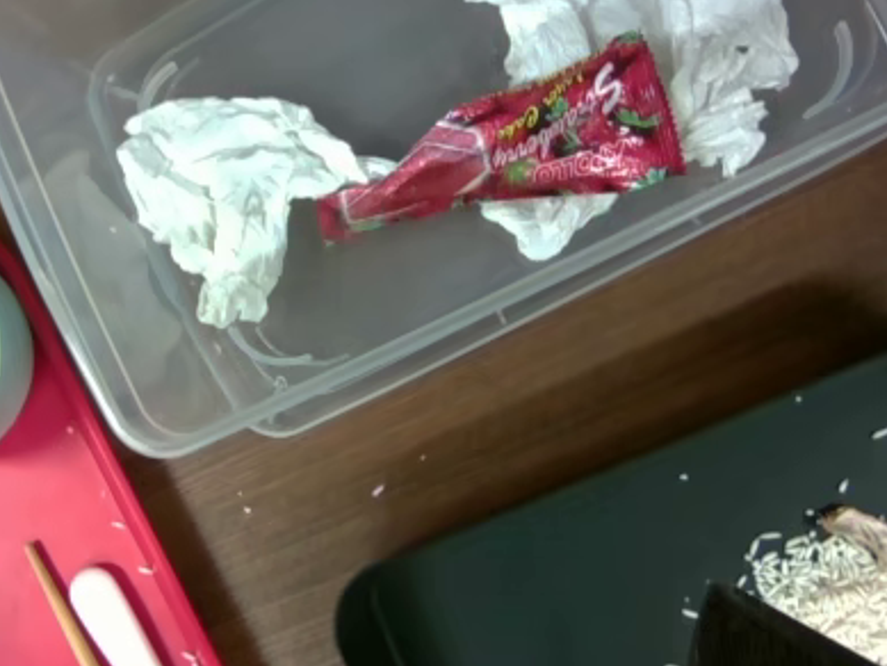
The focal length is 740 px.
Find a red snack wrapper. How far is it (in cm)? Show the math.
Position in the image: (564, 135)
Endpoints: (321, 215), (667, 99)
Span in pixels = sqrt((667 - 321)^2 + (215 - 99)^2) = 365 px
Actual span ≈ 13.3 cm
Distance from the camera = focal length * actual span / span in pixels = 740 * 13.3 / 365 = 27.0 cm
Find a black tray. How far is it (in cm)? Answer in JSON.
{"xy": [514, 630], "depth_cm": 29.9}
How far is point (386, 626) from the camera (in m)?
0.31
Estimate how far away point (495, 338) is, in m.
0.30
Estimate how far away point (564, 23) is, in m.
0.28
